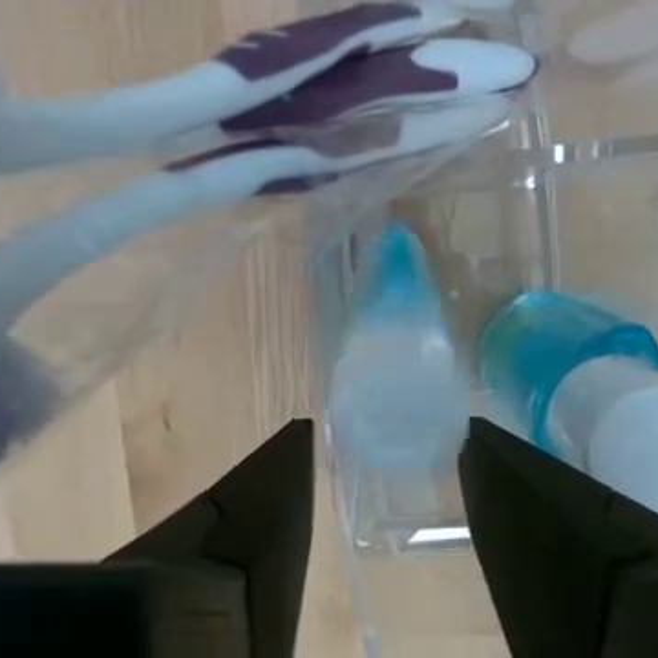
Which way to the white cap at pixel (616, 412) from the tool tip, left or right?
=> right
